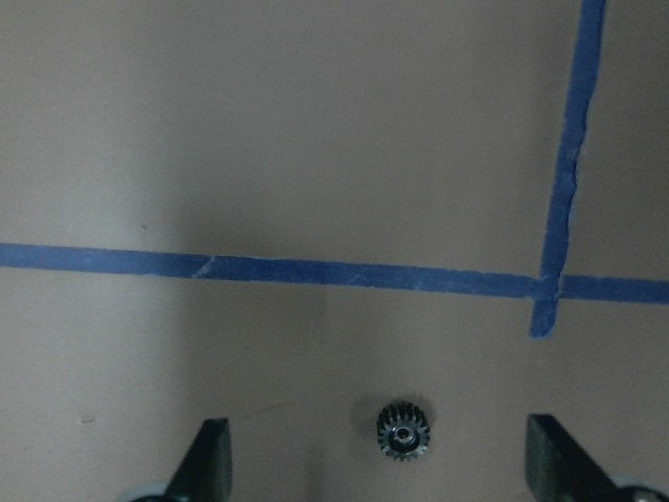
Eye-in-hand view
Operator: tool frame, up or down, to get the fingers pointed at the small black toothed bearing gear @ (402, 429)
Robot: down
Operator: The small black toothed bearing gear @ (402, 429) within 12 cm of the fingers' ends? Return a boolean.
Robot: true
